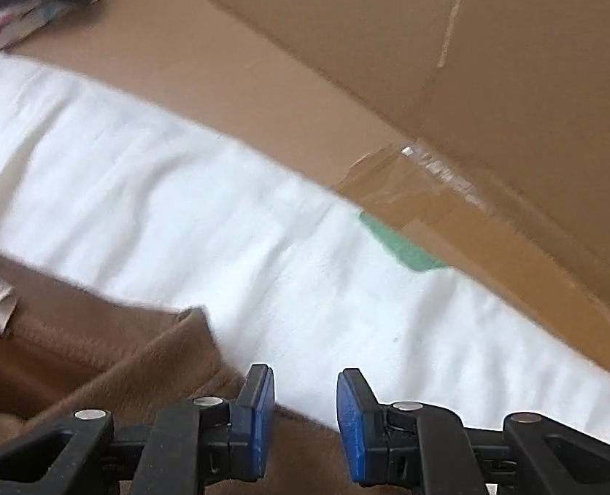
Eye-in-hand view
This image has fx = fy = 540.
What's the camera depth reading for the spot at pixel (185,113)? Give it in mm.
Approximately 289mm.

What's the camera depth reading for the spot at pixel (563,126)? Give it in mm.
Approximately 201mm.

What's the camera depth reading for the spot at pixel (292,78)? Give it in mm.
Approximately 313mm.

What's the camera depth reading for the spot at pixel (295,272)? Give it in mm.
Approximately 203mm.

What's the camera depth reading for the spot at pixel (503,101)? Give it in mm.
Approximately 220mm.

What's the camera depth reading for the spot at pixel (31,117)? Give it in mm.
Approximately 251mm.

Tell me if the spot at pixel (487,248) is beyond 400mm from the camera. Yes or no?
no

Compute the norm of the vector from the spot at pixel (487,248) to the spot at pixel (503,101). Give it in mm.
approx 66mm

